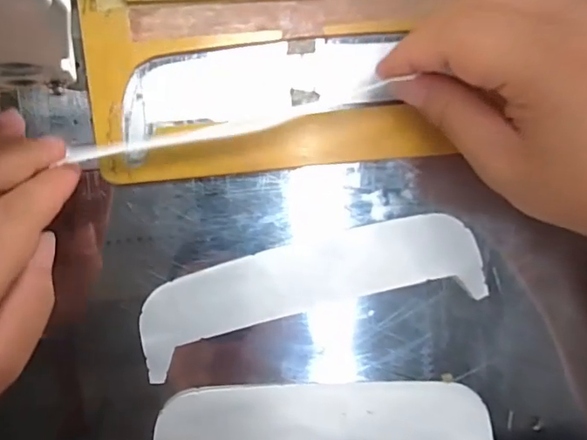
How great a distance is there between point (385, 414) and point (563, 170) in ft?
0.522

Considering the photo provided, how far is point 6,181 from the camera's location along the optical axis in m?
0.199

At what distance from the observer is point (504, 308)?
31.0 centimetres

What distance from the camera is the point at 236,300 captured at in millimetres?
284

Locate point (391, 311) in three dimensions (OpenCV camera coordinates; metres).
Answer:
(0.055, 0.054, 0.299)

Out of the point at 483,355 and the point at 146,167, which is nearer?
the point at 146,167

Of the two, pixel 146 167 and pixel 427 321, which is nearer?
pixel 146 167

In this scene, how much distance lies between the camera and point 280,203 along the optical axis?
0.286 meters

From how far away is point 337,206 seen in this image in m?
0.290

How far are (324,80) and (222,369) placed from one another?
0.312 meters

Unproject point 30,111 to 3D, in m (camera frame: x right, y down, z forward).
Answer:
(-0.140, -0.058, 0.261)

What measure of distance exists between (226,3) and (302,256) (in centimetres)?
13.9

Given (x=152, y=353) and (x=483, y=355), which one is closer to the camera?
(x=152, y=353)

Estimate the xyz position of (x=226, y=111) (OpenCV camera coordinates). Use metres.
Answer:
(-0.037, -0.058, 0.282)

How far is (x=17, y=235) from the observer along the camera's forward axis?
0.622 ft

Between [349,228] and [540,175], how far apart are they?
9.6 cm

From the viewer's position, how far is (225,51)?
0.277 metres

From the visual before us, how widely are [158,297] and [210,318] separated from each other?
0.032 m

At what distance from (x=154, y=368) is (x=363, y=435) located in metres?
0.126

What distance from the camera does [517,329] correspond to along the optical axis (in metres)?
0.314

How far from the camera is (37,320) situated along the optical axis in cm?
21.4
